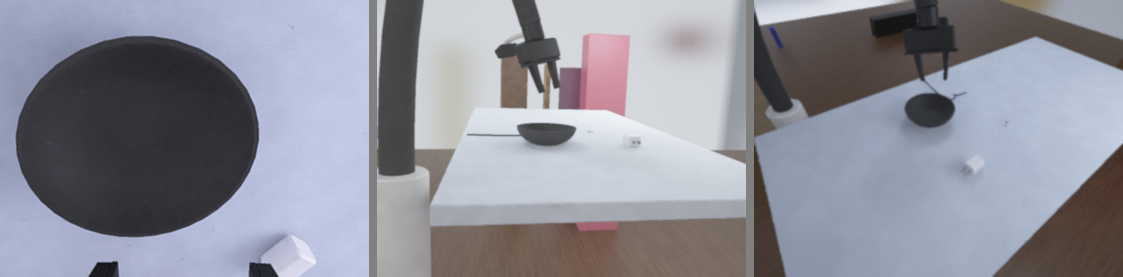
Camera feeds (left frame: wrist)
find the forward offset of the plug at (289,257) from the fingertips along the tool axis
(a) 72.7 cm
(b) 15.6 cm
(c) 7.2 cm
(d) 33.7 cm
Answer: (b) 15.6 cm
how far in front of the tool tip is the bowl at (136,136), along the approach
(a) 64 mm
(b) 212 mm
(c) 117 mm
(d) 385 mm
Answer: (c) 117 mm
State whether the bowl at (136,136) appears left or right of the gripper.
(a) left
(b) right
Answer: (a) left
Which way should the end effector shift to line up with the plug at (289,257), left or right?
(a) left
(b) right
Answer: (b) right
